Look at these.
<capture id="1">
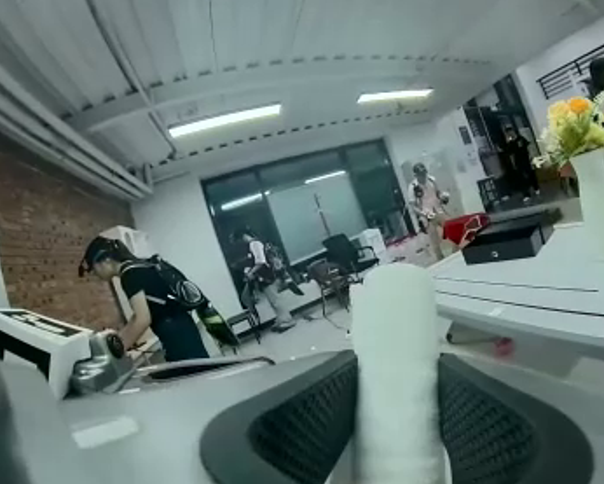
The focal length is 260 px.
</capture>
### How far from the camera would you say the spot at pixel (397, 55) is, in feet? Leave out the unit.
8.9

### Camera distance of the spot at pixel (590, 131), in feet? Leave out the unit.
0.8

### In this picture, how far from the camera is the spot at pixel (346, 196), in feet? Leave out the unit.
16.2

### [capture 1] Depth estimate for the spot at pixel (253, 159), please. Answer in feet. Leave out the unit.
15.7

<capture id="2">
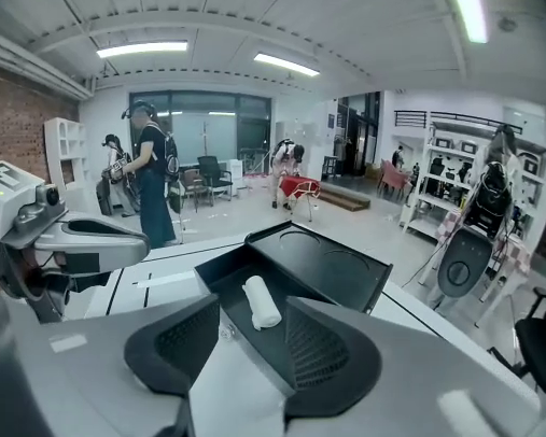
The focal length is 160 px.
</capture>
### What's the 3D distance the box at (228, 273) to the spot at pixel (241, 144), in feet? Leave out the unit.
14.2

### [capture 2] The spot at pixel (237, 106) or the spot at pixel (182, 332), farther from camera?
spot at pixel (237, 106)

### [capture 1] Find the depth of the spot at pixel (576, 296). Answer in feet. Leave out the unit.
0.9

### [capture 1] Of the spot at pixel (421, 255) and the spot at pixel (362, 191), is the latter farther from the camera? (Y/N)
Y

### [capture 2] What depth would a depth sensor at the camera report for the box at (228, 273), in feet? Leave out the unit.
1.0

